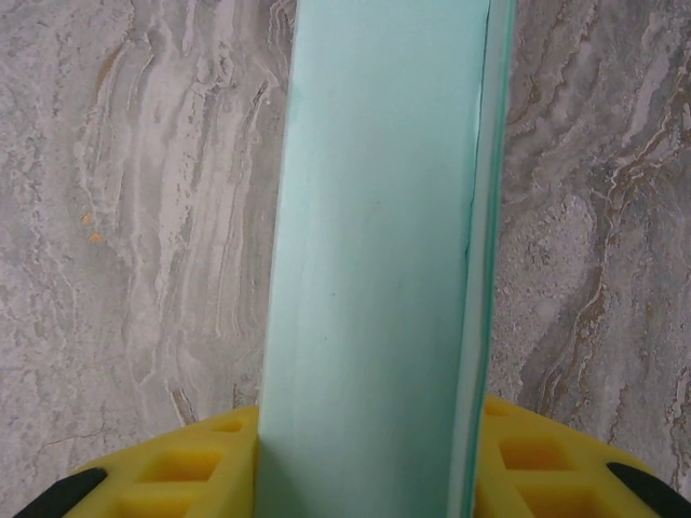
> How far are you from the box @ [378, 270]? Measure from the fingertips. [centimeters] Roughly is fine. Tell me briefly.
The separation between the fingertips and the box @ [378, 270] measures 4cm.
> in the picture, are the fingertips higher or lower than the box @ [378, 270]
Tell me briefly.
The fingertips are lower in the picture.
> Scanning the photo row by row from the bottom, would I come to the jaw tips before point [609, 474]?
No.
